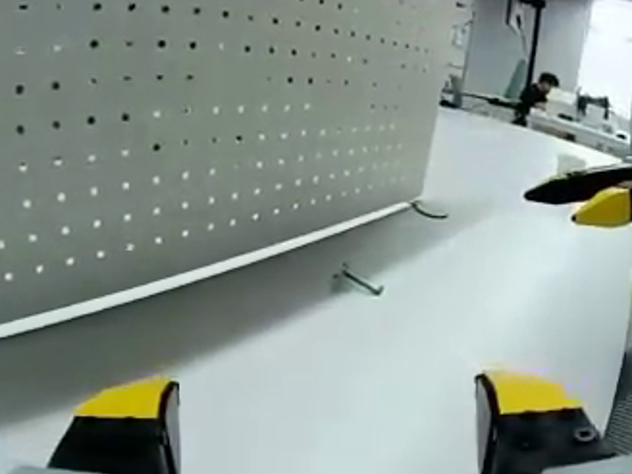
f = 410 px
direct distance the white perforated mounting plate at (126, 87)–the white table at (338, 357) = 0.249 metres
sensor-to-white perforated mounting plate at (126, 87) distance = 0.246 metres
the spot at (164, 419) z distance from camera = 0.089 metres
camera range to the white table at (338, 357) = 0.301 metres
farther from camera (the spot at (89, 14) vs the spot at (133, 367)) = the spot at (133, 367)
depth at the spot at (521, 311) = 0.376 metres
